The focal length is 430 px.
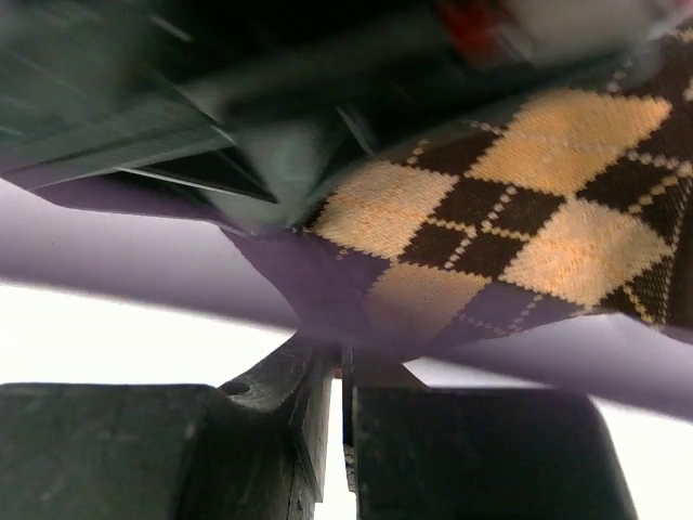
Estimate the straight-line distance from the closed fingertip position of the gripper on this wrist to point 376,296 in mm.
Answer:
14

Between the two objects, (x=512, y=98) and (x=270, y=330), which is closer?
(x=512, y=98)

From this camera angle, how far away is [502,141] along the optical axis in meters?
0.138

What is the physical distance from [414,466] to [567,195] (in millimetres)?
132

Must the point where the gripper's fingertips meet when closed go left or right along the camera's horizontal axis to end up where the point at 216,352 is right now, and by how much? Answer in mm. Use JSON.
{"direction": "left", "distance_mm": 53}

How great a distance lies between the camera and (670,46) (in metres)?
0.119

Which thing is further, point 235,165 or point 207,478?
point 235,165

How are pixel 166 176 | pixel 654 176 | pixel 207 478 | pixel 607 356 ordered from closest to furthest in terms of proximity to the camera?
pixel 207 478 < pixel 166 176 < pixel 654 176 < pixel 607 356

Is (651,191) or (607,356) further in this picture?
(607,356)

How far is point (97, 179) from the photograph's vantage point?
8.9 cm

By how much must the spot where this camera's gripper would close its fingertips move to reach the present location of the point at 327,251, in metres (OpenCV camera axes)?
(-0.004, -0.021, 0.001)

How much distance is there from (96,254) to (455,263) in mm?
144

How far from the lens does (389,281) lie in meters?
0.152

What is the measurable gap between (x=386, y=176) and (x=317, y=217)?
0.089 ft

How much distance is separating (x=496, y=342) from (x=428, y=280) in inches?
1.43

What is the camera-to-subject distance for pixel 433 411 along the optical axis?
3.3cm

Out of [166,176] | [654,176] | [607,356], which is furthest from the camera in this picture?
[607,356]

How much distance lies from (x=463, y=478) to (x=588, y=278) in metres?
0.136

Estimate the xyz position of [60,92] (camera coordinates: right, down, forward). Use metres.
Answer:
(-0.038, -0.021, 0.053)

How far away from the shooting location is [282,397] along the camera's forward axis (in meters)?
0.069

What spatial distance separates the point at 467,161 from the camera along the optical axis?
140 millimetres

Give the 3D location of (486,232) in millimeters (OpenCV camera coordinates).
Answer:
(44, -9, 144)

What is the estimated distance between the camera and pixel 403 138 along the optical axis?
0.063 meters

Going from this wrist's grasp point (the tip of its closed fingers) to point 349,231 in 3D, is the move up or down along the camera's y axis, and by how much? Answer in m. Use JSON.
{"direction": "up", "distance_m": 0.028}

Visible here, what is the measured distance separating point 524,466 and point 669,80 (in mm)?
136

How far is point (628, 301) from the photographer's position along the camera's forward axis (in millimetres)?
143

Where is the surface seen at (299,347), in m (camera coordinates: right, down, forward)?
(-0.013, 0.021, 0.101)
